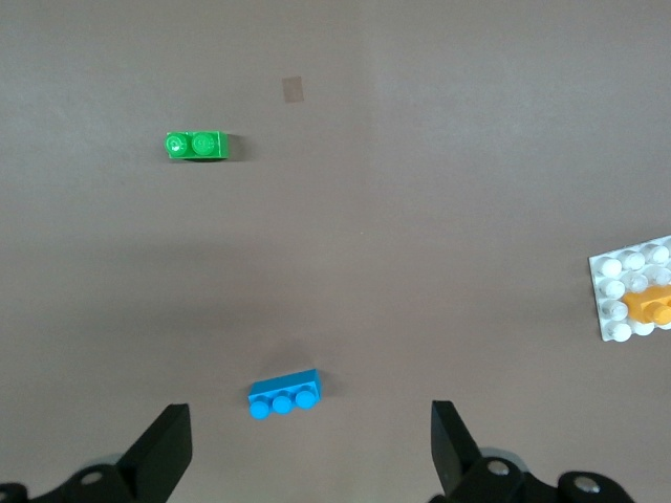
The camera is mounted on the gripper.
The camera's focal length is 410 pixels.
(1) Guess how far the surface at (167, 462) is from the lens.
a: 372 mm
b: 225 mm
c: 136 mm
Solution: c
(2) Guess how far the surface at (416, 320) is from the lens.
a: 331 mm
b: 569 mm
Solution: b
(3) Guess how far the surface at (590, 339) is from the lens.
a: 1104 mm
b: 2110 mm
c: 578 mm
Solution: c
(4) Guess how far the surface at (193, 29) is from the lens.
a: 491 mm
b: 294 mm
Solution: a
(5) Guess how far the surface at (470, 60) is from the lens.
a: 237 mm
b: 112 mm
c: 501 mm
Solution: c
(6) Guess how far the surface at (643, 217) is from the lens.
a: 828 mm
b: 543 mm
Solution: b
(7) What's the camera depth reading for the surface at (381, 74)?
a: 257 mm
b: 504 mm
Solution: b
